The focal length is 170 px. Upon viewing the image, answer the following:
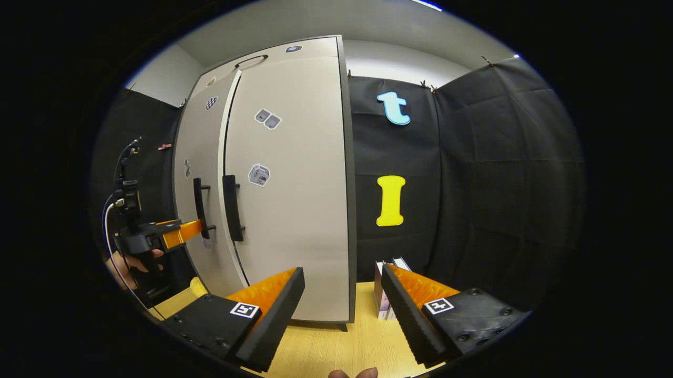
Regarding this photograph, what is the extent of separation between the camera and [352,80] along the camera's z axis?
861 millimetres

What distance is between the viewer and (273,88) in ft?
0.923

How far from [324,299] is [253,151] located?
41.5cm

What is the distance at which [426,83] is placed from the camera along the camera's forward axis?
0.877 metres

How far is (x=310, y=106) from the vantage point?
0.940 feet

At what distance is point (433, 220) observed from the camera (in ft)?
3.096

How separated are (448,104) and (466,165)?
0.477 metres

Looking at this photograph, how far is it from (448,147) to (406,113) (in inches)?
13.97

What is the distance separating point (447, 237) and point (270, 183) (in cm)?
103.5

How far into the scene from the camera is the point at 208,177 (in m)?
0.283

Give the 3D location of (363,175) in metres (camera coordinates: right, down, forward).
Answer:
(0.142, -0.111, 0.898)

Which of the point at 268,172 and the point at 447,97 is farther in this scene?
the point at 447,97

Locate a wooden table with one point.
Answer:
[336, 341]

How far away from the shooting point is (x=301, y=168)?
0.298 m

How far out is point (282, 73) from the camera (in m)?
0.278

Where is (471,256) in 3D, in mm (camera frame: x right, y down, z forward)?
(733, 393, 635)

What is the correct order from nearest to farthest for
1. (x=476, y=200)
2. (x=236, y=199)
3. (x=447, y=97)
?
(x=236, y=199) → (x=476, y=200) → (x=447, y=97)

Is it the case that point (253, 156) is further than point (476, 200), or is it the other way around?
point (476, 200)
